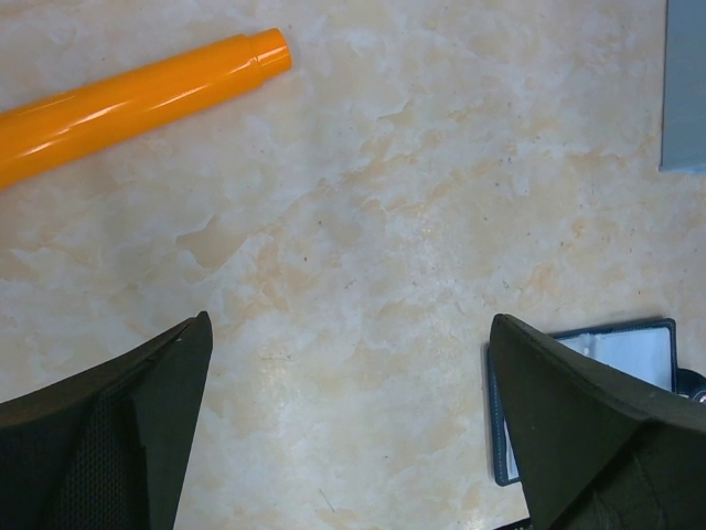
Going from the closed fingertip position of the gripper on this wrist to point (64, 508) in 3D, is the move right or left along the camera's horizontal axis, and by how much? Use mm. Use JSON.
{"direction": "left", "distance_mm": 44}

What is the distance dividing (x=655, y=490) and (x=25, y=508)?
8.8 cm

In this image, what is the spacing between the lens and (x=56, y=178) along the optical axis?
0.897 feet

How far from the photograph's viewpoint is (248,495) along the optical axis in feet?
1.01

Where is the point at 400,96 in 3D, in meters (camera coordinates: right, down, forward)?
(0.032, -0.112, 0.317)

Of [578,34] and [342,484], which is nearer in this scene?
[342,484]

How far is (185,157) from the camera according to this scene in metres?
0.29

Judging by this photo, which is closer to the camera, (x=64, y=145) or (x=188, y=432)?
(x=188, y=432)

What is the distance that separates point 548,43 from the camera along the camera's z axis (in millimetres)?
340

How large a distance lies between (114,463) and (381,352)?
24.5 cm

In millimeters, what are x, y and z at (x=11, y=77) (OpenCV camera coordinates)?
(-194, -106, 266)

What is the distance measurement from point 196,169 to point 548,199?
0.801ft

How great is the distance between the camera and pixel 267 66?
0.28 meters

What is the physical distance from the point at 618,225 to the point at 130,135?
1.121ft

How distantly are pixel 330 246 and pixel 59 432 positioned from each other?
0.805ft

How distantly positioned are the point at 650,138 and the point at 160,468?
398mm

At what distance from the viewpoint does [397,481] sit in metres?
0.33

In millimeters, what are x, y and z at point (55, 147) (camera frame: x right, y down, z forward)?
(-155, -61, 245)

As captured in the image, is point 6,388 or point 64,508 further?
point 6,388

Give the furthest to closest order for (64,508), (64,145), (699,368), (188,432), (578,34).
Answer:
(699,368) → (578,34) → (64,145) → (188,432) → (64,508)

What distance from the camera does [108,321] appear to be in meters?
0.28

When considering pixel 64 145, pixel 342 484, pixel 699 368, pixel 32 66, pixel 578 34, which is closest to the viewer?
pixel 64 145

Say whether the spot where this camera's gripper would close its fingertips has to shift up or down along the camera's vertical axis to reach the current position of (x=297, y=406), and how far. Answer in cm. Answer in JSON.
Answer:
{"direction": "down", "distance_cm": 7.4}

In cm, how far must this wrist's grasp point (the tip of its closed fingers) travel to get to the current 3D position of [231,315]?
16.9

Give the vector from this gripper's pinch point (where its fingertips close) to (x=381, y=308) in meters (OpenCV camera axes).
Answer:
(0.020, 0.010, 0.173)

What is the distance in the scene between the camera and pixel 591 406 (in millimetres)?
85

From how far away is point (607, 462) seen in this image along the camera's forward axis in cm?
8.0
